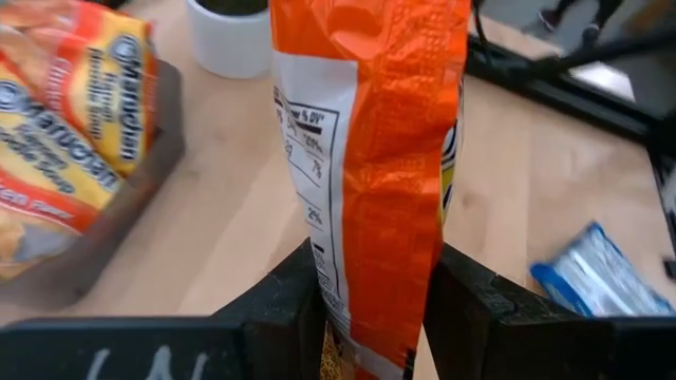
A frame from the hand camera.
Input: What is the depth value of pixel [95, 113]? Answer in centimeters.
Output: Maybe 26 cm.
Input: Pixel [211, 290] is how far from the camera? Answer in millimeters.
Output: That's 269 mm.
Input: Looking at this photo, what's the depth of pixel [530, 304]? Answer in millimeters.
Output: Estimated at 62 mm.
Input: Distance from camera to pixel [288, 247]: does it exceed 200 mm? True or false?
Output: True.
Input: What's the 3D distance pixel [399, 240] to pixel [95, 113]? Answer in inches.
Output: Just about 11 in.
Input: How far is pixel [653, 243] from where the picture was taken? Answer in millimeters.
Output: It's about 397 mm away.
